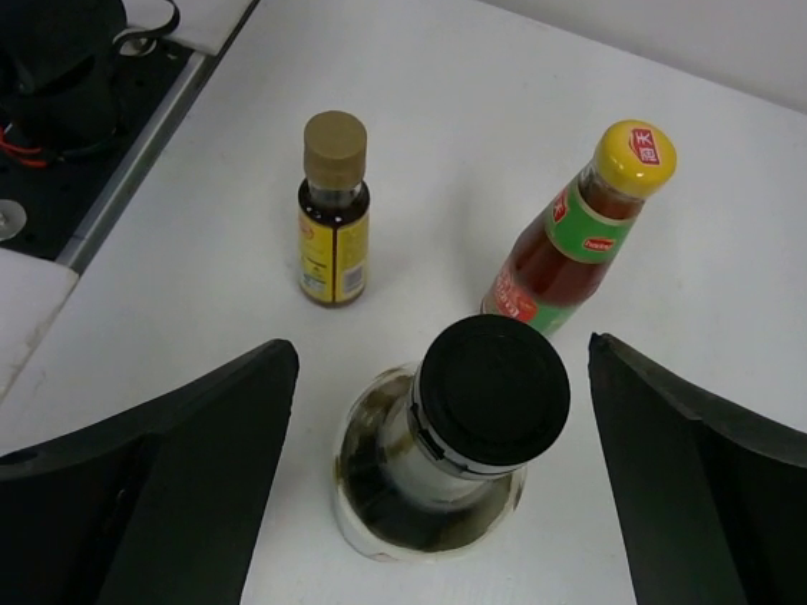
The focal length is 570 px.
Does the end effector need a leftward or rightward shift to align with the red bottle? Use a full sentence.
To line up with the red bottle, the gripper must shift right.
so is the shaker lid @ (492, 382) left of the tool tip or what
no
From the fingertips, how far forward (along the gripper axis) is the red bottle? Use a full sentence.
In the gripper's forward direction, the gap from the tips to the red bottle measures 0.106m.
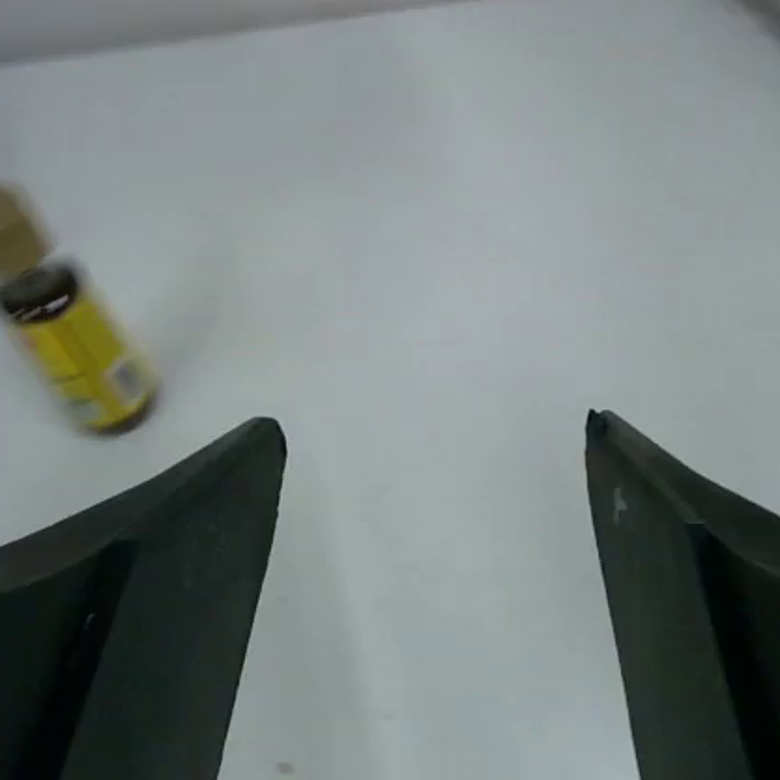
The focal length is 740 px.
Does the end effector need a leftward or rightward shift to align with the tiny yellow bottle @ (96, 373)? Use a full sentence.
To line up with the tiny yellow bottle, the gripper must shift left.
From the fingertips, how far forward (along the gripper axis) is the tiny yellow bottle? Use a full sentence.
In the gripper's forward direction, the gap from the tips to the tiny yellow bottle measures 0.132m.
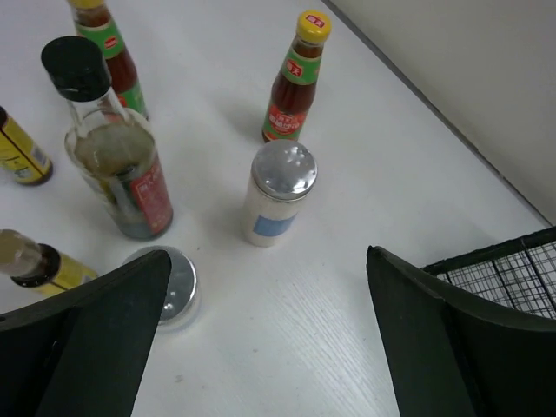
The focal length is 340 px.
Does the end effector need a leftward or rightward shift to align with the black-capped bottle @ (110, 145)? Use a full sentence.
To line up with the black-capped bottle @ (110, 145), the gripper must shift left.
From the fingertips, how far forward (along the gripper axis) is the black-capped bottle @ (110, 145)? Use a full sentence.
In the gripper's forward direction, the gap from the tips to the black-capped bottle @ (110, 145) measures 0.110m.
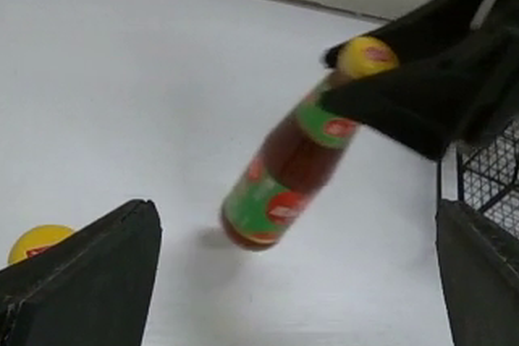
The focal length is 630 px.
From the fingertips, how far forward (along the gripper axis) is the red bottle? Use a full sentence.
In the gripper's forward direction, the gap from the tips to the red bottle measures 0.169m.
